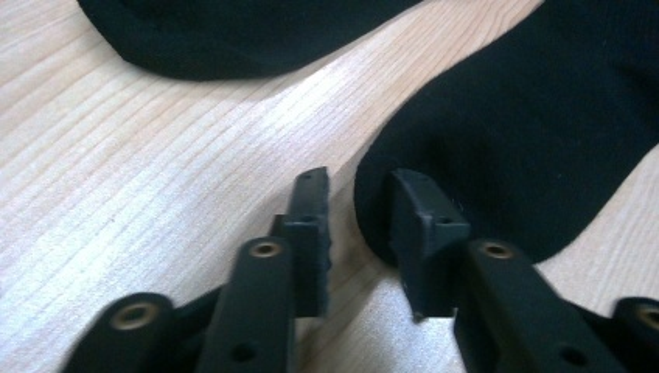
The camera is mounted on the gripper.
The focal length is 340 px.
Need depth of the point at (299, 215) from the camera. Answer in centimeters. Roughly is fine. 8 centimeters
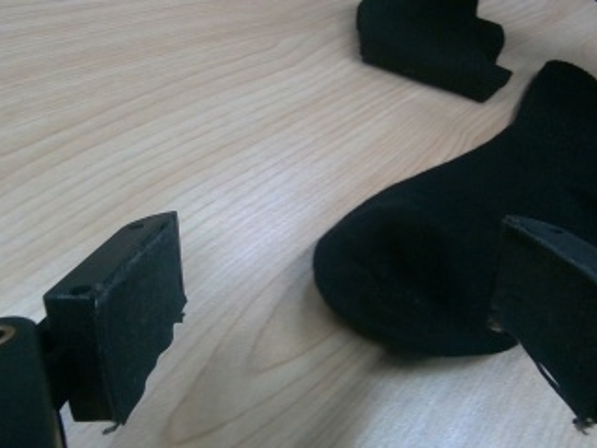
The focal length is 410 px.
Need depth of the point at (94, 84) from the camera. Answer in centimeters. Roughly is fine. 18 centimeters
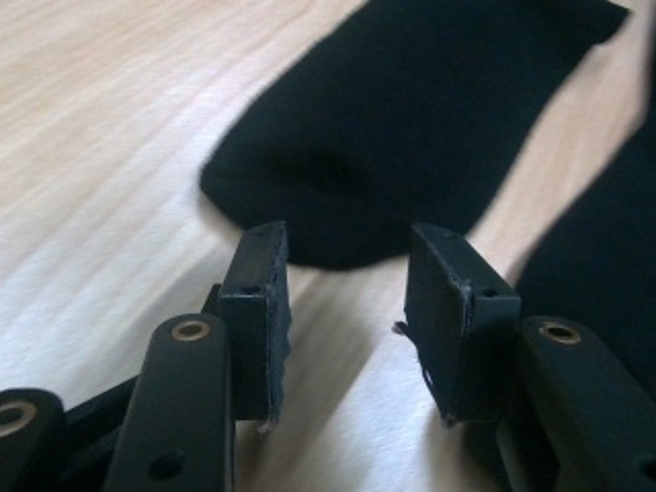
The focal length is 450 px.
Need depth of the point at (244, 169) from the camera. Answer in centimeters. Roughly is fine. 13 centimeters
